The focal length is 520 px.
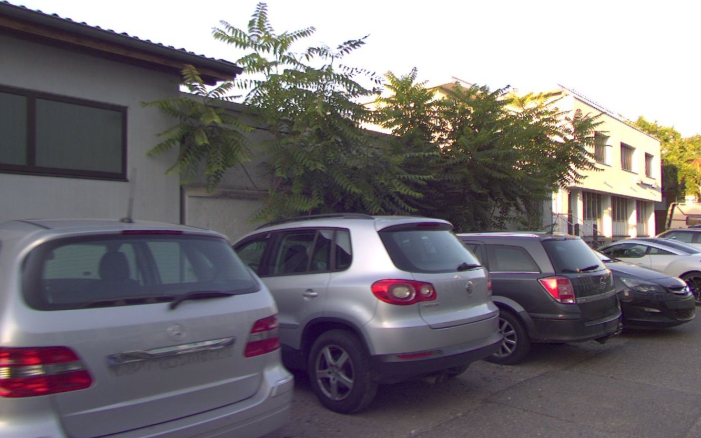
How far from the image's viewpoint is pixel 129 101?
7.07m

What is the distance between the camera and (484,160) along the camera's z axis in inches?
431

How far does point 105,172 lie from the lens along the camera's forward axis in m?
6.81

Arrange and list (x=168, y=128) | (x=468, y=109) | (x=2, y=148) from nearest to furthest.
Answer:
(x=2, y=148) → (x=168, y=128) → (x=468, y=109)

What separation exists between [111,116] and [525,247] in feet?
18.3

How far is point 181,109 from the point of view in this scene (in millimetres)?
7510

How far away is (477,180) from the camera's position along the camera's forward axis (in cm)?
1067

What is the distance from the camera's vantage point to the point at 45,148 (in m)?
6.20

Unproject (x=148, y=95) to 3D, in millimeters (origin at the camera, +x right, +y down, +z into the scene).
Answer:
(-2912, -1713, 7288)

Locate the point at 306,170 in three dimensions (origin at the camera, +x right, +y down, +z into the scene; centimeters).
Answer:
(-70, -72, 803)

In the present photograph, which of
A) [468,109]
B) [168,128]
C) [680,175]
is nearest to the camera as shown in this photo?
[168,128]

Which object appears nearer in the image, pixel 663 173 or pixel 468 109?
pixel 468 109

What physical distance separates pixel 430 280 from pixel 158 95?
5.20 m

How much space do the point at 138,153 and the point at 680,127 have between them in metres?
60.0

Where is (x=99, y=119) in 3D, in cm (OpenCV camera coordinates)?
(-341, -130, 678)

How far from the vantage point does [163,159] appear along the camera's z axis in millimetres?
7467

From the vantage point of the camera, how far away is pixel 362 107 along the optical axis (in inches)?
323

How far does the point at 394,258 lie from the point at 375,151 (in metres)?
5.53

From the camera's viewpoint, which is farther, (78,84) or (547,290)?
(78,84)

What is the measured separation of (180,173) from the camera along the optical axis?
783 cm

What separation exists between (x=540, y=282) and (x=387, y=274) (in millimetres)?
2483

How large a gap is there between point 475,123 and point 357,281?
27.6ft

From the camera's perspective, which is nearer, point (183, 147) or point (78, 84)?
point (78, 84)
